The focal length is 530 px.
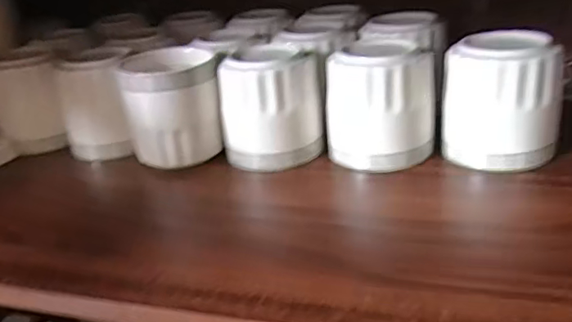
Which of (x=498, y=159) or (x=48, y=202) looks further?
(x=48, y=202)

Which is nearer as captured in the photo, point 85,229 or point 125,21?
point 85,229

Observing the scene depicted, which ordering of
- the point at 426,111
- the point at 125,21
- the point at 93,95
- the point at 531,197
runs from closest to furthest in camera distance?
the point at 531,197, the point at 426,111, the point at 93,95, the point at 125,21

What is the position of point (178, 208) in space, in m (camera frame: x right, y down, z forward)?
(-0.069, 0.031, 0.342)

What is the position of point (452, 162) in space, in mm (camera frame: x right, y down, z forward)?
(101, 1, 324)

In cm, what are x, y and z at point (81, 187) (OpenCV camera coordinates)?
(-14.2, 1.9, 36.7)

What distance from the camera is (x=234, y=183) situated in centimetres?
35.4

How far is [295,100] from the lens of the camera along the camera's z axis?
32.2 cm

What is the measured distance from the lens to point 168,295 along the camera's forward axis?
23.3 cm

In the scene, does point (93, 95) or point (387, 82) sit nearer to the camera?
point (387, 82)

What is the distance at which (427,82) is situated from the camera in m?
0.316

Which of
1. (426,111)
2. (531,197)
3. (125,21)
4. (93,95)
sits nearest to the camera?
(531,197)

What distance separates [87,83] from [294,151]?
0.494 ft

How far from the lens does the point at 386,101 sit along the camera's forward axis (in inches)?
11.91

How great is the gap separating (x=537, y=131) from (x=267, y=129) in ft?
0.506

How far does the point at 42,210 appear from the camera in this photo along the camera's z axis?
1.092 ft

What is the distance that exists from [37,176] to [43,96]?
58 mm

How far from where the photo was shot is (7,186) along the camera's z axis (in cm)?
36.3

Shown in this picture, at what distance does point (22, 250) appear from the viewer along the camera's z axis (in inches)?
11.04

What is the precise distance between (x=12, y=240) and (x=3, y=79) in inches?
5.58

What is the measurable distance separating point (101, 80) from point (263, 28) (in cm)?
14.9

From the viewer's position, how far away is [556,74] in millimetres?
288

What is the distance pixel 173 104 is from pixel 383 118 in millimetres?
128
